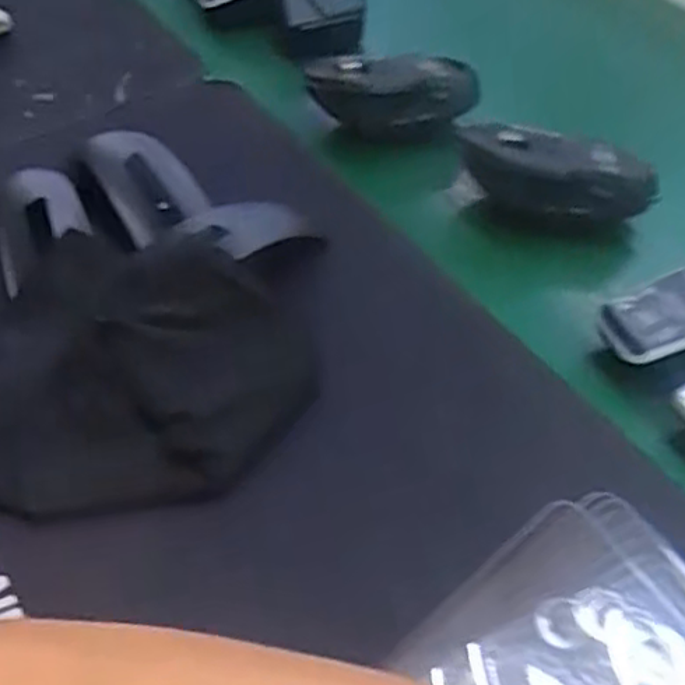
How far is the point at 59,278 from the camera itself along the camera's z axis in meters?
0.448

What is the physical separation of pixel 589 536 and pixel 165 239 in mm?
326

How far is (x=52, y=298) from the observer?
43.9 cm

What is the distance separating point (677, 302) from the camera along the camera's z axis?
1.428 feet

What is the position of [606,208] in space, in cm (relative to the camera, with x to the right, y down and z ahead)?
(15.6, -7.9, 50.5)

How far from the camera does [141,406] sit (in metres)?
0.391

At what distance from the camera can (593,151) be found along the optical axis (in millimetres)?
514

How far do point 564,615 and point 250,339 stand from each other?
249 mm

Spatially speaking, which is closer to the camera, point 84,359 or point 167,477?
point 167,477

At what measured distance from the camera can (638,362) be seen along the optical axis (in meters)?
0.419

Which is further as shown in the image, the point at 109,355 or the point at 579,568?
the point at 109,355

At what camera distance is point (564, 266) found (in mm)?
541

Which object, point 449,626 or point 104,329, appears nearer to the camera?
point 449,626

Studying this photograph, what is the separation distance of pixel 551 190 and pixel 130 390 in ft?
0.893

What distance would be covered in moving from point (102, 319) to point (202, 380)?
0.068 m

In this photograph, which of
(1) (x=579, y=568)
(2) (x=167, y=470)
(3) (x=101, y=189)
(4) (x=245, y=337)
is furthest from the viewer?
(3) (x=101, y=189)

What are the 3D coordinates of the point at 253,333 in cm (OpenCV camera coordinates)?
(-4.4, -0.4, 41.4)

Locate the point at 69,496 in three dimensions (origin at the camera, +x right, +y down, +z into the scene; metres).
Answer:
(-0.123, 0.069, 0.372)

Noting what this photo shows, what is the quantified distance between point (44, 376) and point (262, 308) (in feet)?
0.373

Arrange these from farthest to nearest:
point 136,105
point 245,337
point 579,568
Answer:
point 136,105, point 245,337, point 579,568

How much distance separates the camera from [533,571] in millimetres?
195

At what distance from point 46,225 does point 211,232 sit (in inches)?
3.78

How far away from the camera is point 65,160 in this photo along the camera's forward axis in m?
0.510
